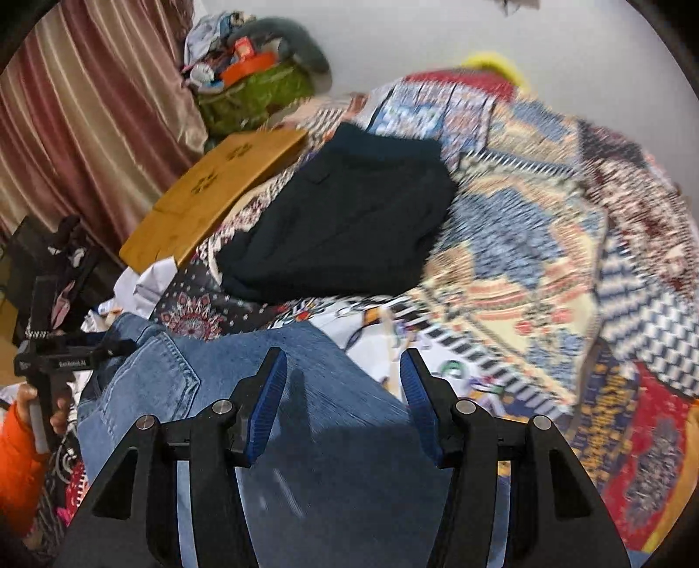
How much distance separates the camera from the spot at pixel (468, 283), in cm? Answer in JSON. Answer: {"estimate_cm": 17.7}
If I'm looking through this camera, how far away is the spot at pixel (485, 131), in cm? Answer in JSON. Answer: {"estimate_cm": 34.1}
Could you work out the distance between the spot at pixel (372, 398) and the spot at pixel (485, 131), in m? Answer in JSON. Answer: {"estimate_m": 0.439}
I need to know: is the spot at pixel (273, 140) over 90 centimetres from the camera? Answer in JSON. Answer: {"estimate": false}
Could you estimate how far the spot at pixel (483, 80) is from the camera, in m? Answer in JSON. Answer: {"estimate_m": 0.376}
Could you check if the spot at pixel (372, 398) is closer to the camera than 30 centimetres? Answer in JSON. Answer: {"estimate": true}
